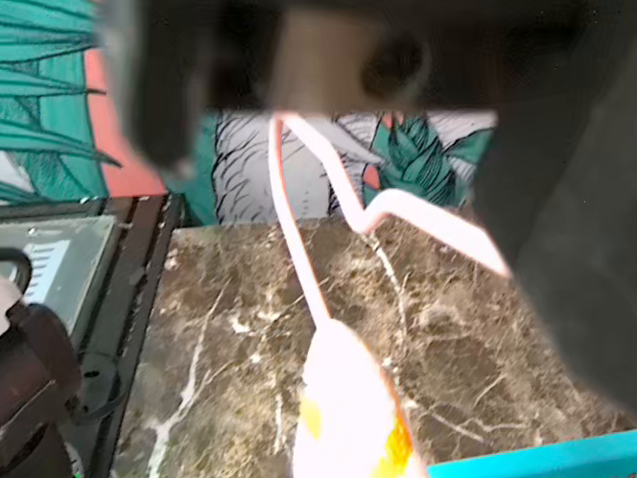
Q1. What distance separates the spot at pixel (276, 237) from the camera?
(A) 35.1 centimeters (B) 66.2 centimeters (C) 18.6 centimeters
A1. B

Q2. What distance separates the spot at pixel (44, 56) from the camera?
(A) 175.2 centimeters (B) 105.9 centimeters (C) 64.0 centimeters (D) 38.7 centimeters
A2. C

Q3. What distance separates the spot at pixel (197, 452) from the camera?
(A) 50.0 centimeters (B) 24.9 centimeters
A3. A

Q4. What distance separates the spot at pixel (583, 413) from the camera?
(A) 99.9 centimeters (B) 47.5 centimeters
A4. B

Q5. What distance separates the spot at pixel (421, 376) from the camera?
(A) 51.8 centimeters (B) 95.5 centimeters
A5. A

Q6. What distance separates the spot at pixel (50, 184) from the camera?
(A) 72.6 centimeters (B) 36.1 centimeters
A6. A

